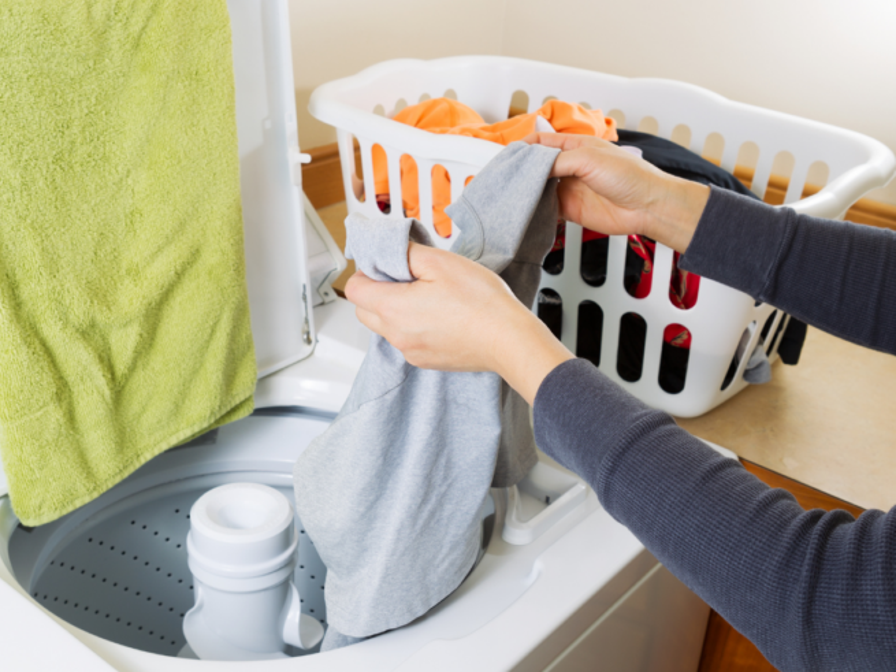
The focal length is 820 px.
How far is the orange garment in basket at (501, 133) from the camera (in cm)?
107.0
